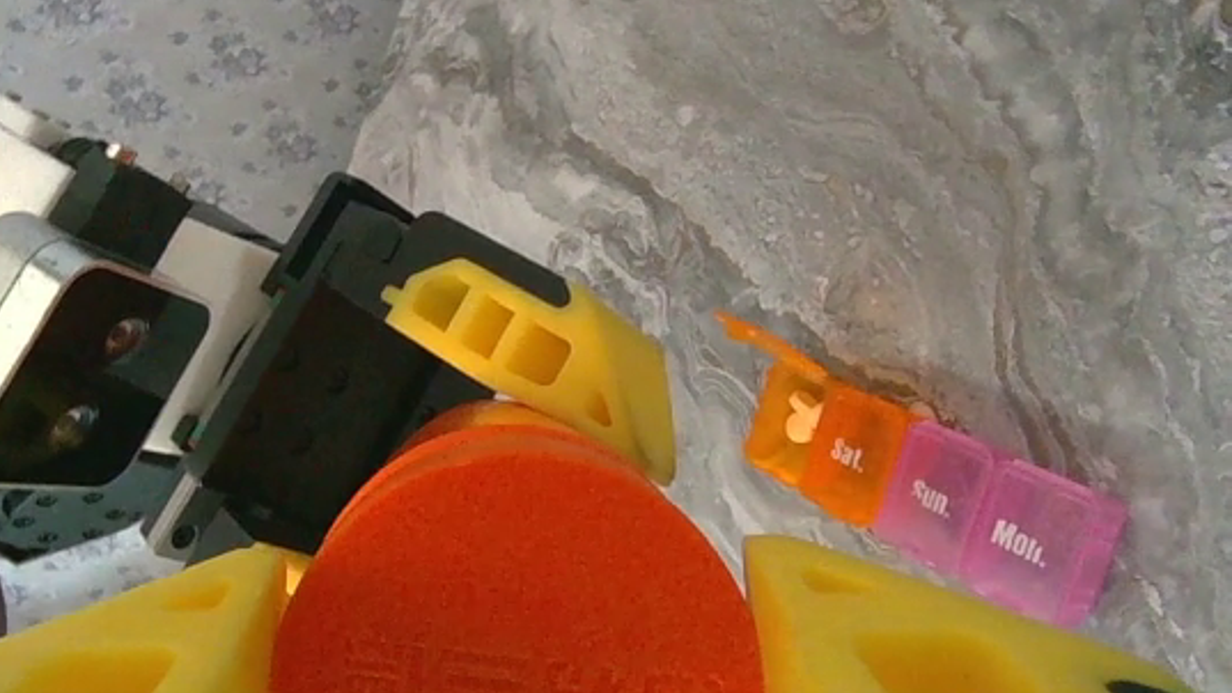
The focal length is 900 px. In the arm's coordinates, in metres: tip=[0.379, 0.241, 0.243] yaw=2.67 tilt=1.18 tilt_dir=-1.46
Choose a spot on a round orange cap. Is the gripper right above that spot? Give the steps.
Round orange cap: at (517, 627)
Spot straight below the gripper: (511, 588)
Gap right in the picture ≈ 0.008 m
Gap up in the picture ≈ -0.004 m
Picture right, in the arm's axes = (cos(yaw), sin(yaw)) = (cos(2.67), sin(2.67)) = (-0.891, 0.454)
Picture up, in the arm's axes = (-sin(yaw), cos(yaw)) = (-0.454, -0.891)
Move = gap right * picture right + gap up * picture up = 0.008 * (-0.891, 0.454) + (-0.004) * (-0.454, -0.891) = (-0.005, 0.007) m
Target = tip + move = (0.379, 0.241) + (-0.005, 0.007) = (0.374, 0.248) m
Distance to move = sqrt((-0.005)^2 + 0.007^2) = 0.009 m
Lined up (within 0.02 m)? 0.009 < 0.02, so yes
